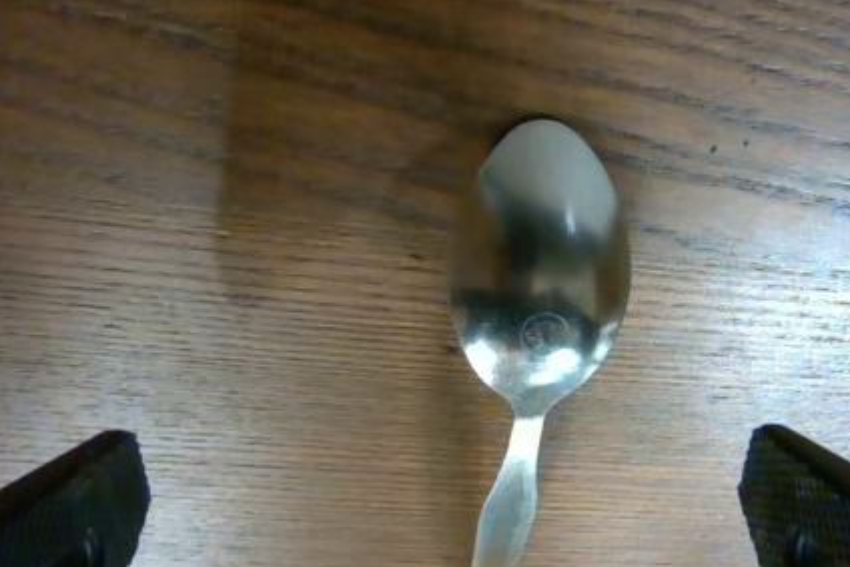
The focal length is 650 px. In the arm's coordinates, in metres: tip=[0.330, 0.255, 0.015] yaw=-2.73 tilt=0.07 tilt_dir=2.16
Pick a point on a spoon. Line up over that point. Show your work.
Spoon: at (542, 243)
Going straight down, the gripper lands at: (442, 351)
Offset right in the picture ≈ 0.013 m
Offset up in the picture ≈ 0.030 m
Picture right, in the arm's axes = (cos(yaw), sin(yaw)) = (cos(-2.73), sin(-2.73)) = (-0.916, -0.400)
Picture up, in the arm's axes = (-sin(yaw), cos(yaw)) = (0.400, -0.916)
Move = offset right × picture right + offset up × picture up = 0.013 × (-0.916, -0.400) + 0.030 × (0.400, -0.916) = (0.000, -0.033) m
Target = tip + move = (0.330, 0.255) + (0.000, -0.033) = (0.330, 0.222) m
Distance to move = √(0.000² + (-0.033)²) = 0.033 m
Lined up before moving (within 0.02 m)? 0.033 ≥ 0.02, so no
